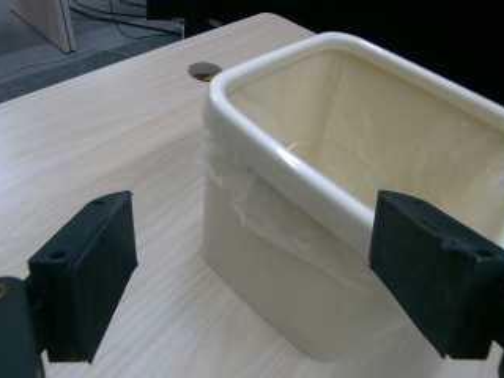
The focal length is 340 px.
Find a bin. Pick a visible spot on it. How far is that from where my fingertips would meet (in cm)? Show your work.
Where the fingertips would meet: at (257, 211), depth ≈ 11.4 cm
Bin: at (336, 123), depth ≈ 29.5 cm
Forward = object depth - fingertip depth = 29.5 - 11.4 = 18.1 cm
Right of the fingertips ≈ 8.4 cm
Down from the fingertips ≈ -6.4 cm
Total distance = √(forward² + right² + down²) = √(18.1² + 8.4² + (-6.4)²) = 21.0 cm
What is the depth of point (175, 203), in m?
0.314
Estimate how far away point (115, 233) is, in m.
0.085
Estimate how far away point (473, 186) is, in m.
0.233
